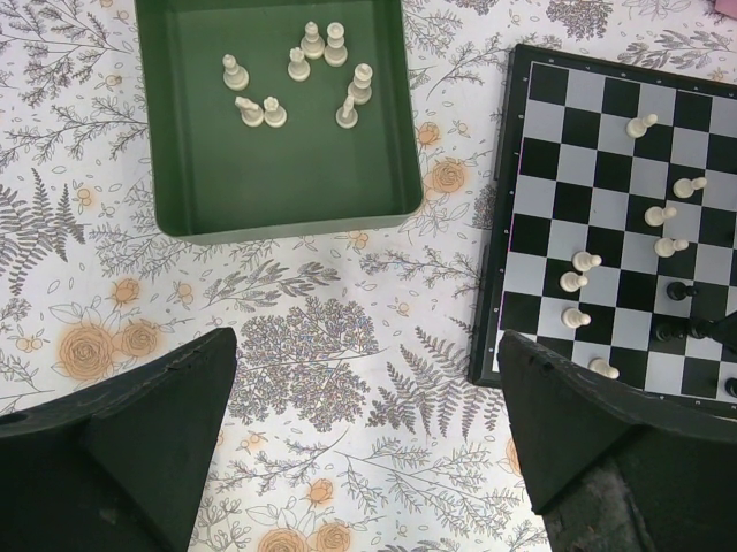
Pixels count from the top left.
What is the Euclidean distance between the spot at (187, 275) and the spot at (435, 28)? (in centimeters) The distance is about 29.2 centimetres.
The spot at (187, 275) — depth? (in centimeters) About 35.6 centimetres from the camera.
Which is farther out, the spot at (628, 160) or the spot at (10, 423)? That would be the spot at (628, 160).
The spot at (637, 60) is how far from the camera? (in centimeters) Somewhere near 39.2 centimetres.
